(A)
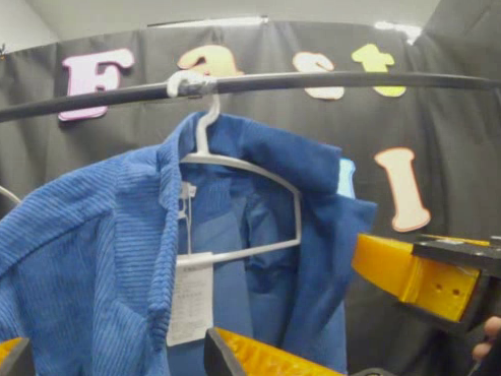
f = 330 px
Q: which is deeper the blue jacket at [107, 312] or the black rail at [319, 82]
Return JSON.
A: {"value": "black rail"}
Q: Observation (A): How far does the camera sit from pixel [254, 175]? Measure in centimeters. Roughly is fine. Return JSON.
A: {"value_cm": 33}
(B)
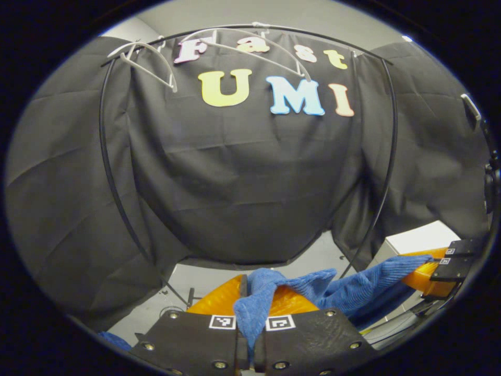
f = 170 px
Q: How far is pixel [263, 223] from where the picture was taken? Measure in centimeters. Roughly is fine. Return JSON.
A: {"value_cm": 103}
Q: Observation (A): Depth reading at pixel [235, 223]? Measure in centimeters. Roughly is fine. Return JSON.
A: {"value_cm": 31}
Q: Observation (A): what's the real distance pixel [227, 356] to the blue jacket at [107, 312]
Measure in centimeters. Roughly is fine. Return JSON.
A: {"value_cm": 9}
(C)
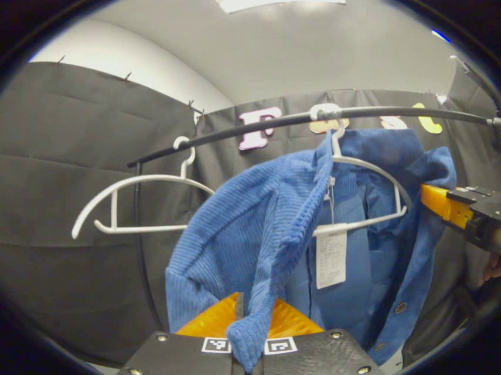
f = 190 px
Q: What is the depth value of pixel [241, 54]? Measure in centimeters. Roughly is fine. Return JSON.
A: {"value_cm": 180}
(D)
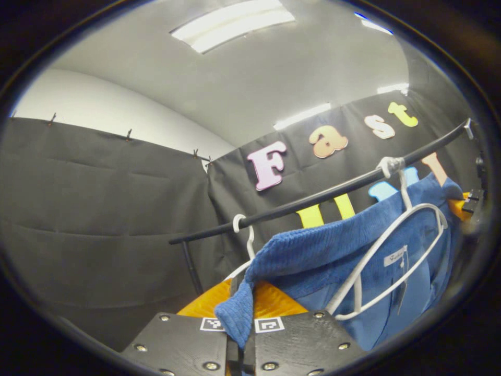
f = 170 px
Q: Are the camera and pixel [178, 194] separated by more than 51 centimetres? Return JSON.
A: {"value": true}
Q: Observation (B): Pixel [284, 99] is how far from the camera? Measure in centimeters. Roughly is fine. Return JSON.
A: {"value_cm": 79}
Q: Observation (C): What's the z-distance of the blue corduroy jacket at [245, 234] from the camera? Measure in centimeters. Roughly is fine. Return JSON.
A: {"value_cm": 17}
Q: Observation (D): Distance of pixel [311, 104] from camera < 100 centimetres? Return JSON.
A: {"value": false}
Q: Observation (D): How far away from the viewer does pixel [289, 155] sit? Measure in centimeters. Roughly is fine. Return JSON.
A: {"value_cm": 105}
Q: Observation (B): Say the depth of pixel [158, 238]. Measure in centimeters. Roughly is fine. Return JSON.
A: {"value_cm": 101}
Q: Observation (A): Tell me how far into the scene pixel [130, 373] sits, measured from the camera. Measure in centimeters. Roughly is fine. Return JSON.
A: {"value_cm": 16}
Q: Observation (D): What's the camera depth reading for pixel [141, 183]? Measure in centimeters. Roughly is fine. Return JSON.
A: {"value_cm": 81}
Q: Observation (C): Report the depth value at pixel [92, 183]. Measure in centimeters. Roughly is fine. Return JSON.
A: {"value_cm": 62}
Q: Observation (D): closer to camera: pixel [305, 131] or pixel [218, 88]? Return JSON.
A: {"value": "pixel [305, 131]"}
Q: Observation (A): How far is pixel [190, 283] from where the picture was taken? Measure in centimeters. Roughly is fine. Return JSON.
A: {"value_cm": 27}
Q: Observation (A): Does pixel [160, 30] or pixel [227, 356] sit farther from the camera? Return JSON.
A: {"value": "pixel [160, 30]"}
